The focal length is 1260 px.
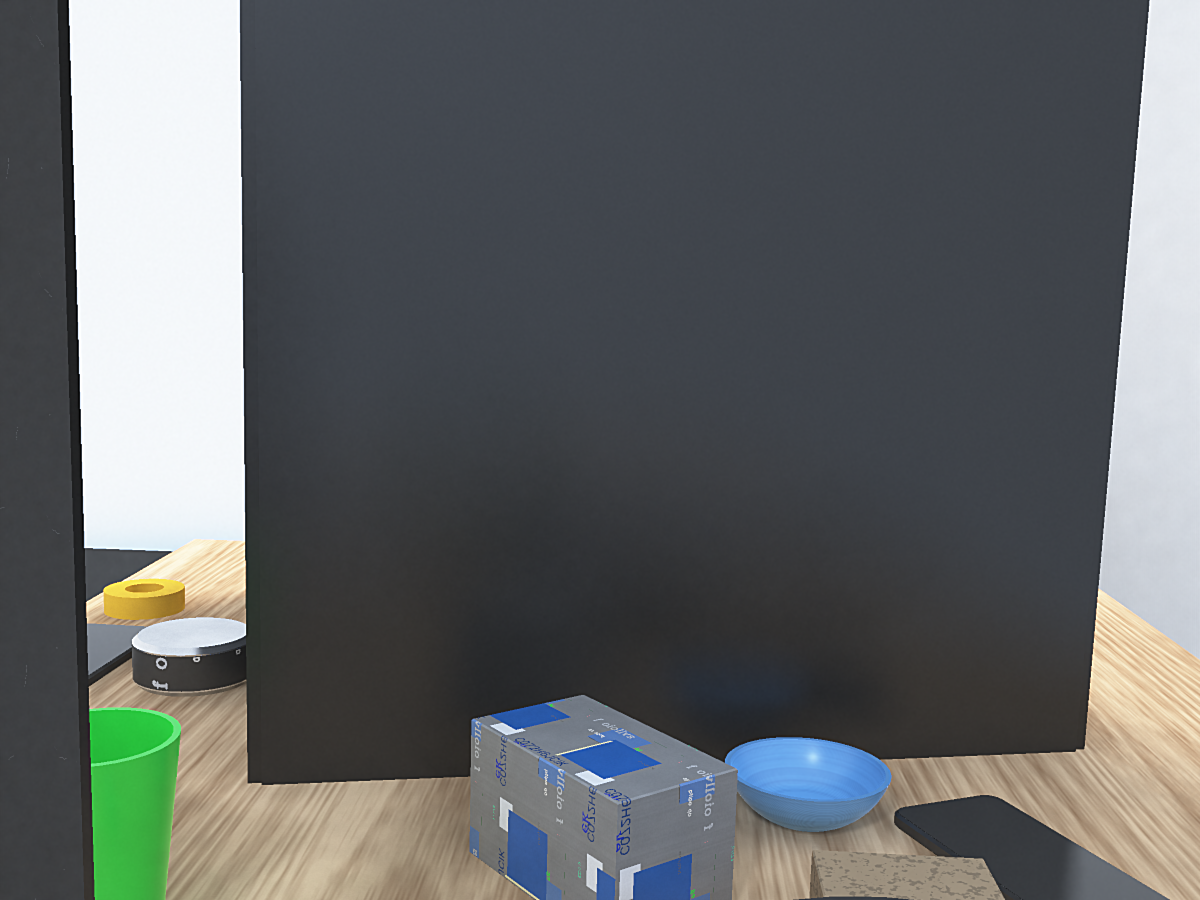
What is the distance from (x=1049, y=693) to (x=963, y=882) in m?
0.297

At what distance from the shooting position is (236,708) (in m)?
0.854

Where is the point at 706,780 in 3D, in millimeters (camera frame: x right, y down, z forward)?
(49, 152, 577)

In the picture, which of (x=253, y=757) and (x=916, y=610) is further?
(x=916, y=610)

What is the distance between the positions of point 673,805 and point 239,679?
435 mm

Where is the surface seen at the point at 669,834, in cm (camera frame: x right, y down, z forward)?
(3.1, 17.3, 56.7)

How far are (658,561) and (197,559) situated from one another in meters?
0.688

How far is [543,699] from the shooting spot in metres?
0.752

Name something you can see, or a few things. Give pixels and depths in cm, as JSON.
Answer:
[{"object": "box", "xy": [599, 806], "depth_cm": 55.7}, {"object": "can", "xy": [190, 657], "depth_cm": 86.7}]

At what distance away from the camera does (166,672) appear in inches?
34.15

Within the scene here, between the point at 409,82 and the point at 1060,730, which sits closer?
the point at 409,82

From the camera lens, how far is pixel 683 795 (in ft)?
1.867

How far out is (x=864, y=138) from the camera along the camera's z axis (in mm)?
737

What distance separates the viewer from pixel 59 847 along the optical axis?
0.369 m

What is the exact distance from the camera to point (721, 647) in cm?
76.7

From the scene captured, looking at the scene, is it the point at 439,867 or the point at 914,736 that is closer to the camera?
the point at 439,867

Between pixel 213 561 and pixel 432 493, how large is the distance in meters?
0.627

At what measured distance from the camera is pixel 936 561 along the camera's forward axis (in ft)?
2.572
